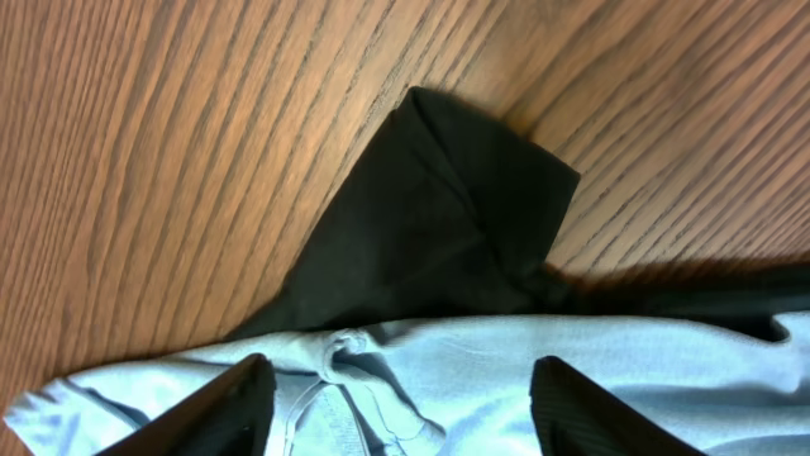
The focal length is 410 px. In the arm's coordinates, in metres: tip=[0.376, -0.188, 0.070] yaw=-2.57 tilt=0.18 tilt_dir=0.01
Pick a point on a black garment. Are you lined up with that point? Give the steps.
Black garment: at (428, 245)
Going straight down, the gripper lands at: (431, 253)
Offset right in the picture ≈ -0.001 m
Offset up in the picture ≈ 0.003 m
Picture right, in the arm's axes = (cos(yaw), sin(yaw)) = (cos(-2.57), sin(-2.57)) = (-0.841, -0.541)
Picture up, in the arm's axes = (-sin(yaw), cos(yaw)) = (0.541, -0.841)
Move = offset right × picture right + offset up × picture up = -0.001 × (-0.841, -0.541) + 0.003 × (0.541, -0.841) = (0.002, -0.002) m
New position = tip + move = (0.376, -0.188) + (0.002, -0.002) = (0.378, -0.190) m
Distance to move = √(0.002² + (-0.002)²) = 0.003 m
Lined up (within 0.02 m)? 0.003 < 0.02, so yes
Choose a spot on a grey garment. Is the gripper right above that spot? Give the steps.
Grey garment: at (409, 386)
Going straight down, the gripper lands at: (431, 253)
Offset right in the picture ≈ -0.007 m
Offset up in the picture ≈ -0.061 m
Picture right, in the arm's axes = (cos(yaw), sin(yaw)) = (cos(-2.57), sin(-2.57)) = (-0.841, -0.541)
Picture up, in the arm's axes = (-sin(yaw), cos(yaw)) = (0.541, -0.841)
Move = offset right × picture right + offset up × picture up = -0.007 × (-0.841, -0.541) + (-0.061) × (0.541, -0.841) = (-0.027, 0.055) m
New position = tip + move = (0.376, -0.188) + (-0.027, 0.055) = (0.349, -0.133) m
Distance to move = √((-0.027)² + 0.055²) = 0.061 m
Lined up (within 0.02 m)? 0.061 ≥ 0.02, so no
